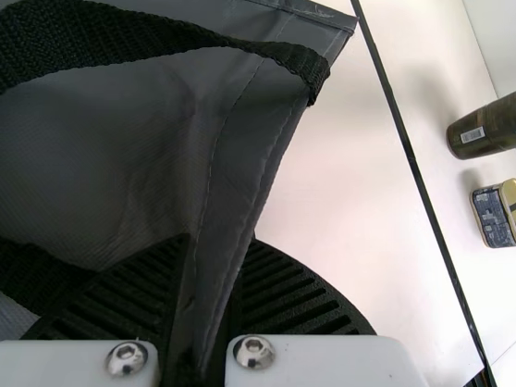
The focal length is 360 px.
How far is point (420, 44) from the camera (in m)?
0.567
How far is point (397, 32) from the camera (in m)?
0.543
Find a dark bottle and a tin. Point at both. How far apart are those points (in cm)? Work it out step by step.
Dark bottle: pixel (500, 126), depth ≈ 48.9 cm
Tin: pixel (500, 208), depth ≈ 51.9 cm
Gap in the image plane ≈ 11.5 cm
Depth gap = 51.9 − 48.9 = 3.0 cm
Total distance = √(gap in the image plane² + depth gap²) = √(11.5² + 3.0²) = 11.9 cm
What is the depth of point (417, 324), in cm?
44.6
